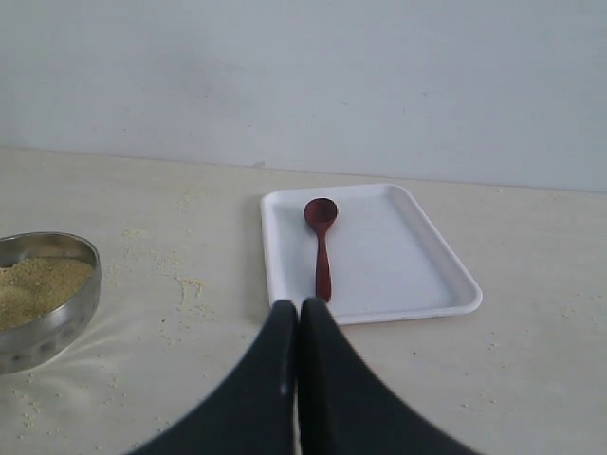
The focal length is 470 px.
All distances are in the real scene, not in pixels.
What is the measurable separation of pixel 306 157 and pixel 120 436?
0.462m

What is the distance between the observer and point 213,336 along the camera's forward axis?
0.407 meters

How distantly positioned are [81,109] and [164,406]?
549mm

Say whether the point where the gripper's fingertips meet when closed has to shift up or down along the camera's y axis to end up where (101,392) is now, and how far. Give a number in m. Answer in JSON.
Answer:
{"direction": "down", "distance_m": 0.108}

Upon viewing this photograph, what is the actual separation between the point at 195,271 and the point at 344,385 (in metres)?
0.428

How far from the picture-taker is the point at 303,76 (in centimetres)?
63.6

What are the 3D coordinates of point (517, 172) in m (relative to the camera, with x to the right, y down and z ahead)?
(0.297, -0.049, 0.647)

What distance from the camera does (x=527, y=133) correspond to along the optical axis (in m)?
0.617

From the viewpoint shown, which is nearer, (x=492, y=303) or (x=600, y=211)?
(x=492, y=303)

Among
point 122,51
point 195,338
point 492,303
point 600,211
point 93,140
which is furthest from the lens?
point 93,140

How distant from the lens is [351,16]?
1.916 ft

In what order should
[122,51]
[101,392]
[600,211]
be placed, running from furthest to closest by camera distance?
1. [122,51]
2. [600,211]
3. [101,392]

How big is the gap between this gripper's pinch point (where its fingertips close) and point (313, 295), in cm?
33.4

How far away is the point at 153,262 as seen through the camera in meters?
0.504

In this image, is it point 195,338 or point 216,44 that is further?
point 216,44

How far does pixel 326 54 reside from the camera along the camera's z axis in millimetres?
614

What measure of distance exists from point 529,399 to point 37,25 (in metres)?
0.753

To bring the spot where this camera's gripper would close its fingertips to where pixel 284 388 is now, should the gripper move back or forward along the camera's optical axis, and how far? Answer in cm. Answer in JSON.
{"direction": "back", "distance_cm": 4.3}

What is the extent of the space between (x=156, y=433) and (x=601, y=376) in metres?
0.336

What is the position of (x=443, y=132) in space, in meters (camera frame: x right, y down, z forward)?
(0.193, -0.103, 0.638)

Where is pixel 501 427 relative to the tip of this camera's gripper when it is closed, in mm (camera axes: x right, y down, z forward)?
(140, 121, 209)

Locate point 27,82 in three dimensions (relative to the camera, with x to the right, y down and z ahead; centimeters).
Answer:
(-42.2, -19.3, 72.9)

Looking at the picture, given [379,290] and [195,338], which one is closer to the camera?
[195,338]

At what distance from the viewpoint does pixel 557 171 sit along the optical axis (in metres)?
0.636

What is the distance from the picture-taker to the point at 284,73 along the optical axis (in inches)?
25.20

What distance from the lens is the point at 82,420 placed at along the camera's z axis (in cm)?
33.5
